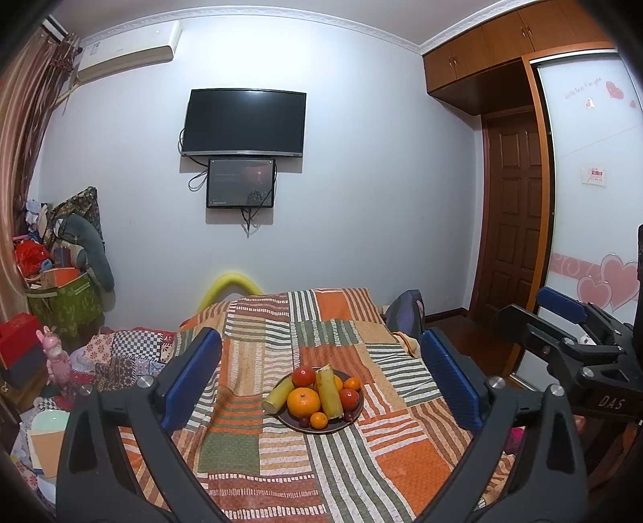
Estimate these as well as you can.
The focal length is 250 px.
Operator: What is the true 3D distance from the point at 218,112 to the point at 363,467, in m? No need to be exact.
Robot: 1.63 meters
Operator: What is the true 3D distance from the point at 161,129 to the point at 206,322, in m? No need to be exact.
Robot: 1.26 meters
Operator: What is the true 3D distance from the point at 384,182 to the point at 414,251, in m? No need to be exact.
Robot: 0.60 meters
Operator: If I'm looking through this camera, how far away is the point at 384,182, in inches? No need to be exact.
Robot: 66 inches
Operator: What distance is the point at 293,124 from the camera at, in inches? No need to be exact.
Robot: 52 inches
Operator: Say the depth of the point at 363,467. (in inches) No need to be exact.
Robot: 12 inches
